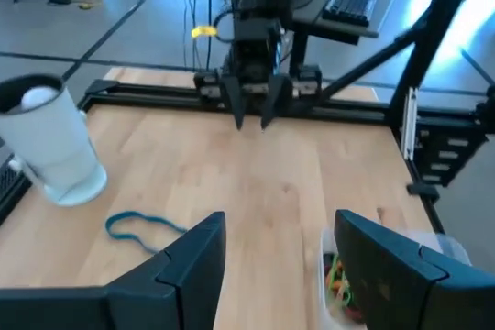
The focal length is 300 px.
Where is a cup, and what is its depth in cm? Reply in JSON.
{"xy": [48, 137], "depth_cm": 40.6}
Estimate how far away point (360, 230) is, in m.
0.085
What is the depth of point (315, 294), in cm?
42.9
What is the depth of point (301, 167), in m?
0.609
